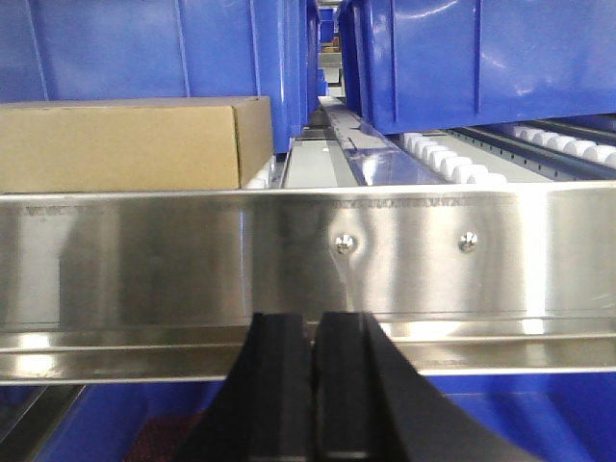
Operator: Is the roller lanes at (x=452, y=158) less than 100 centimetres away from where the picture was taken?
(A) Yes
(B) No
Robot: (A) Yes
Operator: Next: the cardboard box at (x=125, y=143) or the spot at (x=276, y=24), which is closer to the camera?
(A) the cardboard box at (x=125, y=143)
(B) the spot at (x=276, y=24)
Robot: (A) the cardboard box at (x=125, y=143)
Operator: Is the spot at (x=379, y=217) less than 10 centimetres out from the lens?
(A) No
(B) Yes
Robot: (A) No
Operator: Tell me which of the spot at (x=506, y=420) and the spot at (x=422, y=305) sits nearer to the lens.
(A) the spot at (x=506, y=420)
(B) the spot at (x=422, y=305)
Robot: (B) the spot at (x=422, y=305)
Operator: Which is farther away in this picture, the spot at (x=558, y=16) or the spot at (x=210, y=373)?
(A) the spot at (x=558, y=16)
(B) the spot at (x=210, y=373)
Robot: (A) the spot at (x=558, y=16)
